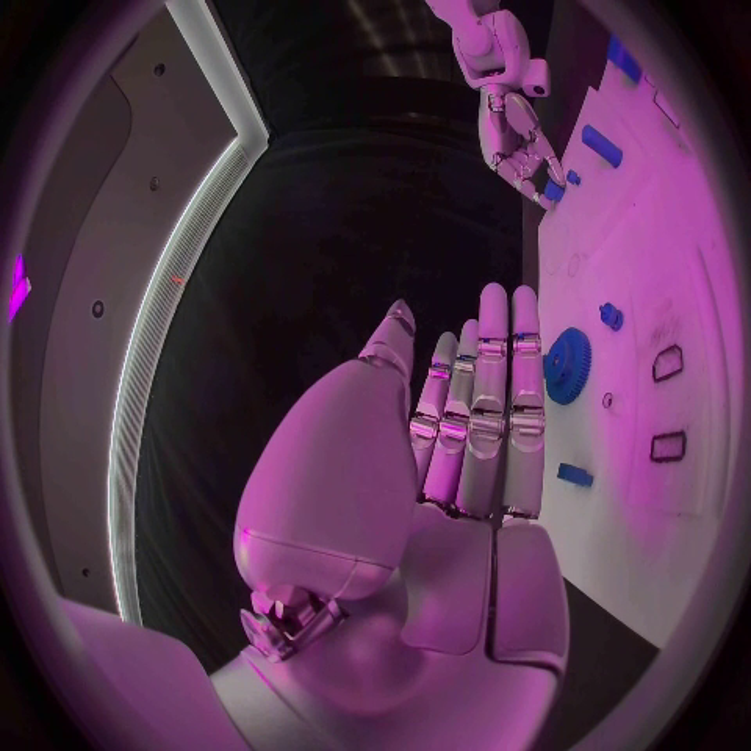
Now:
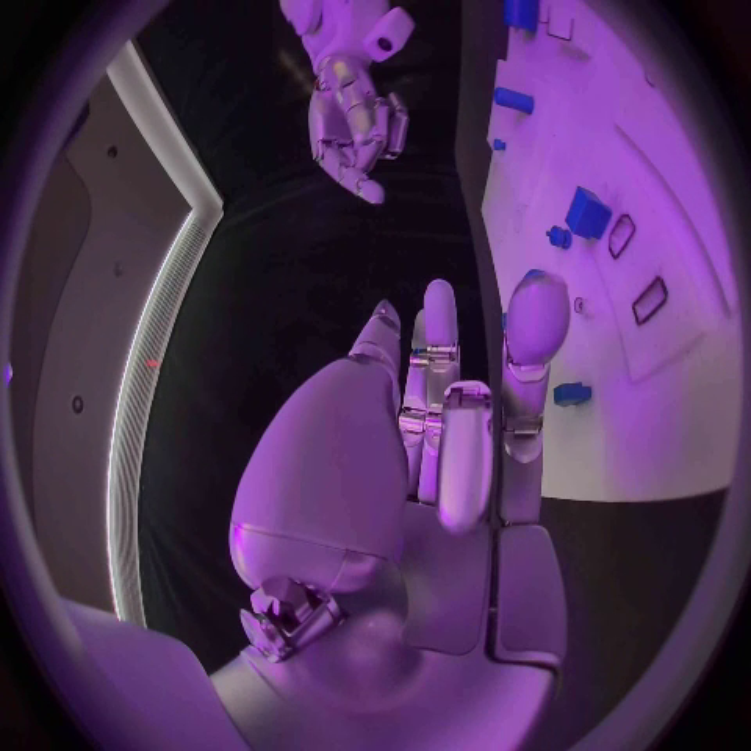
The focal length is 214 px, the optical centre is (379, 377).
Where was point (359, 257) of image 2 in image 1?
[401, 226]
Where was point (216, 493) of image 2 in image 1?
[224, 422]
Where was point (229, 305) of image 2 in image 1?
[262, 241]
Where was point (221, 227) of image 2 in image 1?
[264, 159]
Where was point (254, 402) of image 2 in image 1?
[274, 344]
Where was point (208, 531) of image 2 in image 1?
[211, 455]
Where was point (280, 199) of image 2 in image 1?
[330, 144]
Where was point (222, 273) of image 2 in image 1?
[260, 206]
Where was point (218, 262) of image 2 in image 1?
[257, 194]
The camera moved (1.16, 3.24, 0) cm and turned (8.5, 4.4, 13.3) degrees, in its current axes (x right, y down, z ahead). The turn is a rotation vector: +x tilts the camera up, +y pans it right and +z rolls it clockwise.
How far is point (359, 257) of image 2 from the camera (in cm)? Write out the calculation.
In image 1: (401, 226)
Lens distortion: too large to triangulate
Depth ≈ 74.2 cm
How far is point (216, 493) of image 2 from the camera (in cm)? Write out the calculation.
In image 1: (224, 422)
Lens distortion: too large to triangulate
Depth ≈ 61.8 cm
